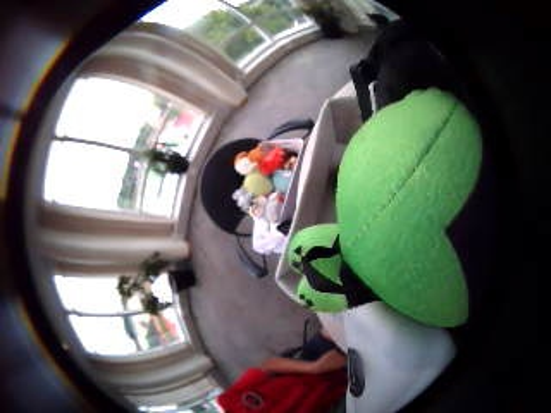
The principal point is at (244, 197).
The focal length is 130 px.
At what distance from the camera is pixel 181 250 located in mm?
1580

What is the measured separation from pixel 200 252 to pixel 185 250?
0.304 metres

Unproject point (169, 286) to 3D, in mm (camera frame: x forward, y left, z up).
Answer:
(1367, 970, -1150)

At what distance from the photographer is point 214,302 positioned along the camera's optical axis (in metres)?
1.207

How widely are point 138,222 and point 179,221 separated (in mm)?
558

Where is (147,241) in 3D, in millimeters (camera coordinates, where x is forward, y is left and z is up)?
(1360, 1200, -543)

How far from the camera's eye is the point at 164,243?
147.9 centimetres

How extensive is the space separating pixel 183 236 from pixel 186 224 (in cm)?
18.8

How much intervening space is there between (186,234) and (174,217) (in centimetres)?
29.4

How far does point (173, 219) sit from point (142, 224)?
0.435m

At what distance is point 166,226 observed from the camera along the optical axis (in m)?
1.669

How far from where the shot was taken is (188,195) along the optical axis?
167.1cm

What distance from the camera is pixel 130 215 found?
1.381 meters

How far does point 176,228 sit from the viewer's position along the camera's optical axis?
1.652 metres

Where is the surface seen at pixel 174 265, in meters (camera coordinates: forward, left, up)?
(1.549, 0.947, -0.924)

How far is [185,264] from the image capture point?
163.0 cm

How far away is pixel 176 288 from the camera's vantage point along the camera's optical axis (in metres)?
1.271
